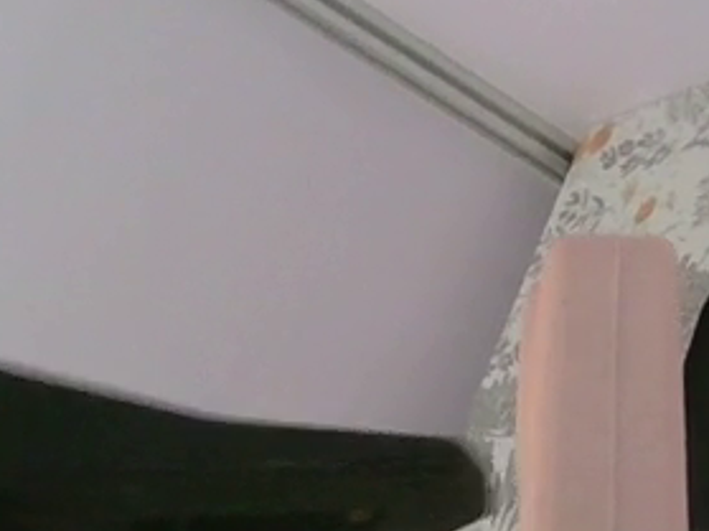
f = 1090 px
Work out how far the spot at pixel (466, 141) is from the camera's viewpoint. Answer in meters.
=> 0.951 meters
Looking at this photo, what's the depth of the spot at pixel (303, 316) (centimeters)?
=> 89.2 centimeters
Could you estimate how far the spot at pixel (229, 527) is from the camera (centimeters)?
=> 17.7 centimeters
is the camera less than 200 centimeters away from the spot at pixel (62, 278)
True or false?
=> true
